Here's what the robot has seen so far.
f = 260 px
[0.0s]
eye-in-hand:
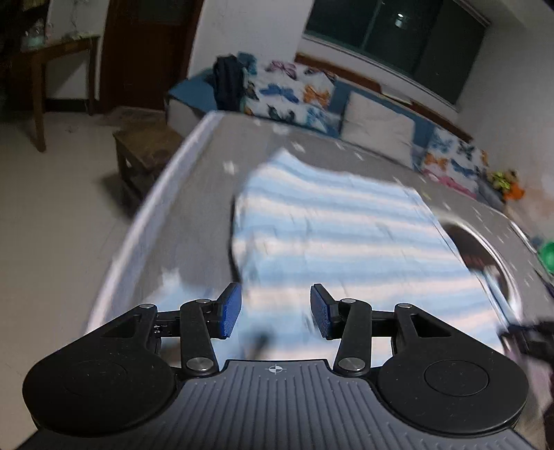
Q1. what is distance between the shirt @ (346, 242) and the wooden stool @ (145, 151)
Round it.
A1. 84 cm

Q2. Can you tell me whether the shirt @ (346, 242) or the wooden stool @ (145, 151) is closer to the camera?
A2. the shirt

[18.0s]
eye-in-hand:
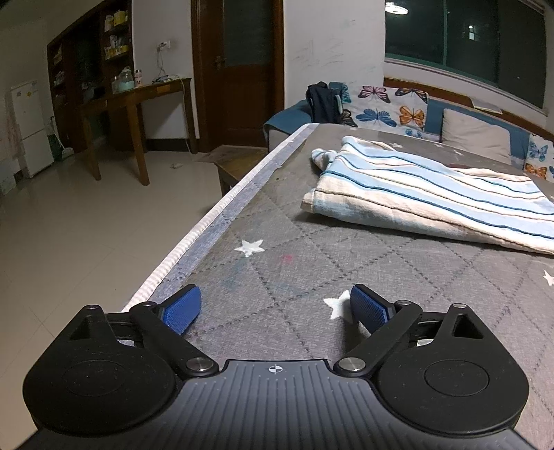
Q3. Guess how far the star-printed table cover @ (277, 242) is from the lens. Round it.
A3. 22 cm

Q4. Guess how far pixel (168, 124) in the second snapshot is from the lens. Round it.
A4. 238 cm

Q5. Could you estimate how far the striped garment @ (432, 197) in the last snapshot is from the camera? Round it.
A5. 24 cm

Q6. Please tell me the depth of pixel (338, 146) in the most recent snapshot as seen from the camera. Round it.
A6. 44 cm

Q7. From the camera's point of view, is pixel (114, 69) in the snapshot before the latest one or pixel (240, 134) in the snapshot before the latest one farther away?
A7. pixel (114, 69) in the snapshot before the latest one

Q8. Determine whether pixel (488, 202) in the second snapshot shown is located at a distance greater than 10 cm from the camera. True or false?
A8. true

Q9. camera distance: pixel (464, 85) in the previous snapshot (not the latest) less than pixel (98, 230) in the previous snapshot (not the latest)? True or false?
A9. false

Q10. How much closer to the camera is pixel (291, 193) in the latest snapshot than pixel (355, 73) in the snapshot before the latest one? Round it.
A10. 163 cm

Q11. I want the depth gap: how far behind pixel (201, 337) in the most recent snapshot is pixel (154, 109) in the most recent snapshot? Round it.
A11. 217 cm

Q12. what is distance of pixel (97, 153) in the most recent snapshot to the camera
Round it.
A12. 279 cm

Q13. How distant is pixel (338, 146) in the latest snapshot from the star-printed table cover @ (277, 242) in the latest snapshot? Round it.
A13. 30 cm

